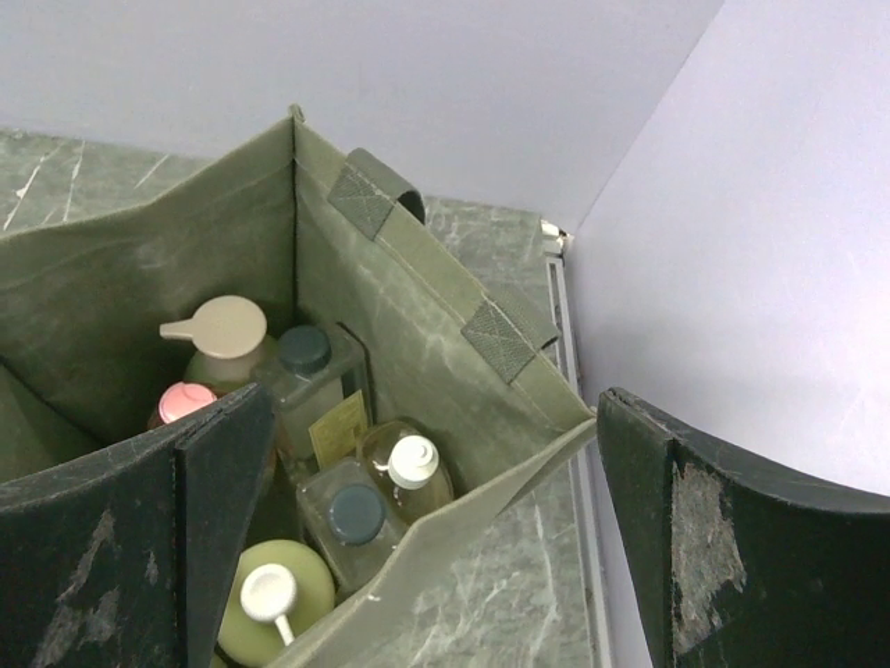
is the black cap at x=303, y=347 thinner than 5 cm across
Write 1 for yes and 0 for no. 1
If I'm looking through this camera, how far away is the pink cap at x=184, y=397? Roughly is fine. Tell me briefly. Estimated at 31 cm.
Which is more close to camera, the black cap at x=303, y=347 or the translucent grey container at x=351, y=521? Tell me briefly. The translucent grey container, it seems.
